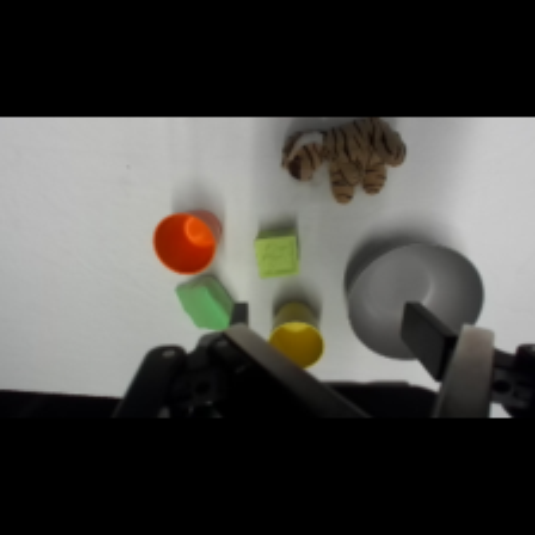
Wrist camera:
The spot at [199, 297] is 1.7 inches above the tabletop.
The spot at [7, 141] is 0.0 inches above the tabletop.
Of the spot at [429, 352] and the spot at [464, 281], the spot at [429, 352] is higher.
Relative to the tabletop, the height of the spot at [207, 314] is 1.8 inches.
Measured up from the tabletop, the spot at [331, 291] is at 0.0 inches.
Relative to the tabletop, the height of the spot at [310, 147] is 1.5 inches.
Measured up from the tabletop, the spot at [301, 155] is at 1.6 inches.
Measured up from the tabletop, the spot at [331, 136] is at 1.1 inches.
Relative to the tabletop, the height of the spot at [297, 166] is 1.6 inches.
